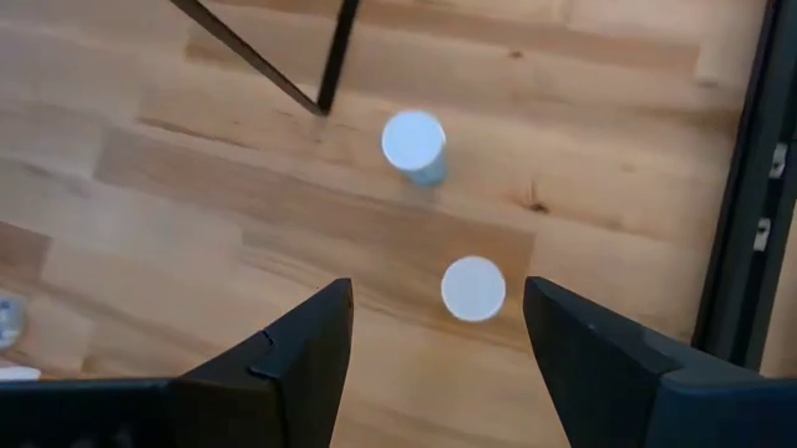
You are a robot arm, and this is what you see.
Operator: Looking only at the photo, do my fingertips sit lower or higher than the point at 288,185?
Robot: lower
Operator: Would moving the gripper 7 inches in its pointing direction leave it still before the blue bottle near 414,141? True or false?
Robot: false
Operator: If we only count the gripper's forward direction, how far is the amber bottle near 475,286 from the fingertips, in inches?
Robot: 1.9 inches
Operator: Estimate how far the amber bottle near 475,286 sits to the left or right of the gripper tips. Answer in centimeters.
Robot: right by 1.7 centimeters
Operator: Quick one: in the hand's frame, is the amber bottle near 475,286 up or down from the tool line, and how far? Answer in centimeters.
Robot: down by 2.6 centimeters
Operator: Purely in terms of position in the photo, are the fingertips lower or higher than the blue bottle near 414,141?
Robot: lower
